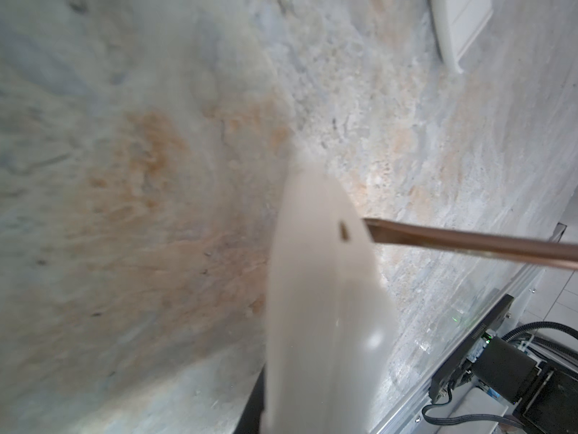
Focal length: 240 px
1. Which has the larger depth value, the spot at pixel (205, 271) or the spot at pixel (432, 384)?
The spot at pixel (432, 384).
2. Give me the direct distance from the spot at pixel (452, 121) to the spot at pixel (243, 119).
4.4 inches.
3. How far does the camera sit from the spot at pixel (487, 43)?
4.6 inches.
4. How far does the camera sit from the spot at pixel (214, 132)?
2.6 inches.
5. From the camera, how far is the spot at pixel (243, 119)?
2.7 inches.
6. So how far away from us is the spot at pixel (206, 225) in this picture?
2.8 inches.
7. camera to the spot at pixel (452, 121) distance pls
4.8 inches.
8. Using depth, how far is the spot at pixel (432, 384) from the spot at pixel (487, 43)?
14.1 inches.
